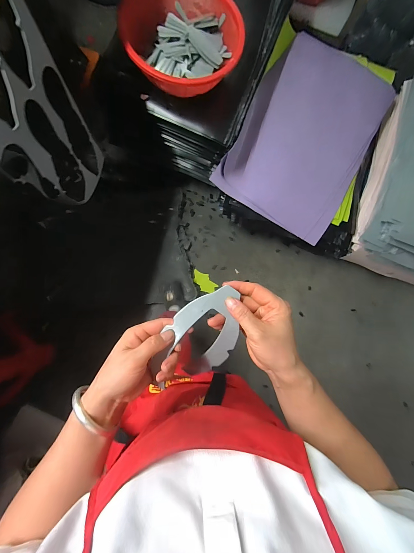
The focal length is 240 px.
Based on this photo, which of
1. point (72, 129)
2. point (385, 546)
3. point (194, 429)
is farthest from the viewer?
point (72, 129)

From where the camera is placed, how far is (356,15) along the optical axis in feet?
3.642

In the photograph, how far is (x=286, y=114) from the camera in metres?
1.057

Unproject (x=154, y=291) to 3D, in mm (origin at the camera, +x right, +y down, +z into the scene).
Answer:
(-264, 75, 1188)

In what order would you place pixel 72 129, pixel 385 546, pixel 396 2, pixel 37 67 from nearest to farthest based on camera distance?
pixel 385 546 → pixel 37 67 → pixel 72 129 → pixel 396 2

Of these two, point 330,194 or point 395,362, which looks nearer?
point 330,194

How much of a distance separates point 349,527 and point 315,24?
1869mm

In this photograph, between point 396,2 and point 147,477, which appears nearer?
point 147,477

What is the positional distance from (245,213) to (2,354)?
120.9 centimetres

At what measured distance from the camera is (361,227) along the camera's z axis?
1079 millimetres

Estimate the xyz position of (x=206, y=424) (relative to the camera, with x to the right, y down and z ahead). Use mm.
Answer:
(0, 172, 276)

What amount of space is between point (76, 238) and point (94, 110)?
2.001 feet

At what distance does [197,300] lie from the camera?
0.975ft

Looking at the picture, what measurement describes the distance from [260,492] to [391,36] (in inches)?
69.14

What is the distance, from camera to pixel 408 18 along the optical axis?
1.013 metres

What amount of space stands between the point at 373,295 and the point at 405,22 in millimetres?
1243

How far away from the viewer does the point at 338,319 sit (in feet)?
4.442

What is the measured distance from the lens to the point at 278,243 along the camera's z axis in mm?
1279

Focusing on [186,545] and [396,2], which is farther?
[396,2]

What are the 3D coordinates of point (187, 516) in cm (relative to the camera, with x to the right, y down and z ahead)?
(-1.6, 19.5, 19.3)

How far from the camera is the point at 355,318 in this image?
4.557 feet

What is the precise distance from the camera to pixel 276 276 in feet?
4.208

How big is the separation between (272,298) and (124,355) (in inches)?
7.33
